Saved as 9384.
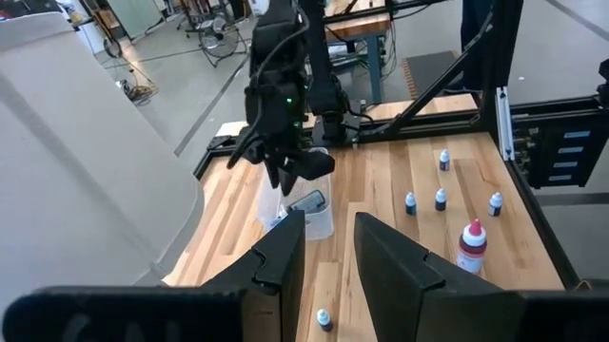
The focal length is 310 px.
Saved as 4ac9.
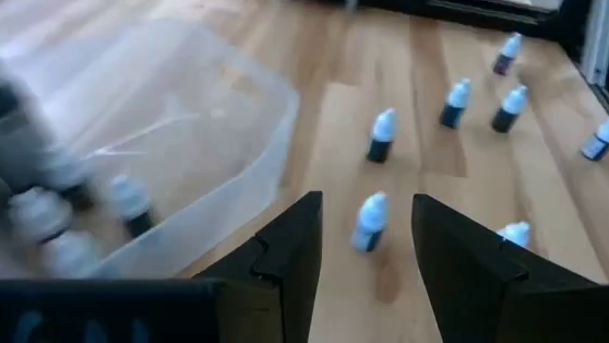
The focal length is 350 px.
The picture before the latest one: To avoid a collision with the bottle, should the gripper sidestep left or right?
left
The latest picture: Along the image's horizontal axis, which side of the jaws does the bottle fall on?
right
